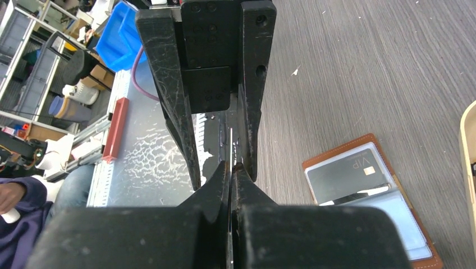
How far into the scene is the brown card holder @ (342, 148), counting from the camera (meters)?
Somewhere near 0.324 m.
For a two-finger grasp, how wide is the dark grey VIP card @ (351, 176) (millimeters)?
Around 53 mm, I'd say.
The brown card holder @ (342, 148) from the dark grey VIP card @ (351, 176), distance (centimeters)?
Somewhere around 4.0 cm.
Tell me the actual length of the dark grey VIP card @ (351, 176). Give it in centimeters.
It comes to about 8.5 cm.
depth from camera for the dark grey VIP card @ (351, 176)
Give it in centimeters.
It's about 30.3 cm away.
